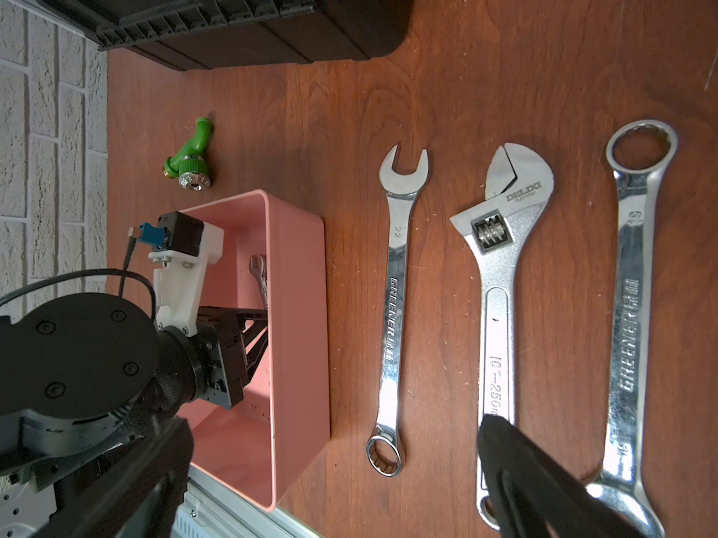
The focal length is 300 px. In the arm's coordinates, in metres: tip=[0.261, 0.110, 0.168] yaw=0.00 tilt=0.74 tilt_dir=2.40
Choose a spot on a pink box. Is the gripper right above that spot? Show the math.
Pink box: at (259, 441)
Going straight down, the gripper lands at: (460, 341)
Gap right in the picture: about -0.192 m
Gap up in the picture: about -0.117 m
Picture right, in the arm's axes = (cos(yaw), sin(yaw)) = (cos(0.00), sin(0.00)) = (1.000, 0.000)
Picture up, in the arm's axes = (-sin(yaw), cos(yaw)) = (0.000, 1.000)
Move = gap right * picture right + gap up * picture up = -0.192 * (1.000, 0.000) + (-0.117) * (0.000, 1.000) = (-0.192, -0.117) m
New position = tip + move = (0.261, 0.110) + (-0.192, -0.117) = (0.069, -0.007) m
Distance to move = sqrt((-0.192)^2 + (-0.117)^2) = 0.225 m
Lined up (within 0.02 m)? 0.225 >= 0.02, so no
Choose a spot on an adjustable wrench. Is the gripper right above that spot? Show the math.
Adjustable wrench: at (496, 225)
Going straight down, the gripper lands at: (460, 341)
Gap right in the picture: about 0.025 m
Gap up in the picture: about 0.078 m
Picture right, in the arm's axes = (cos(yaw), sin(yaw)) = (cos(0.00), sin(0.00)) = (1.000, 0.000)
Picture up, in the arm's axes = (-sin(yaw), cos(yaw)) = (0.000, 1.000)
Move = gap right * picture right + gap up * picture up = 0.025 * (1.000, 0.000) + 0.078 * (0.000, 1.000) = (0.025, 0.078) m
New position = tip + move = (0.261, 0.110) + (0.025, 0.078) = (0.286, 0.188) m
Distance to move = sqrt(0.025^2 + 0.078^2) = 0.082 m
Lined up (within 0.02 m)? 0.082 >= 0.02, so no
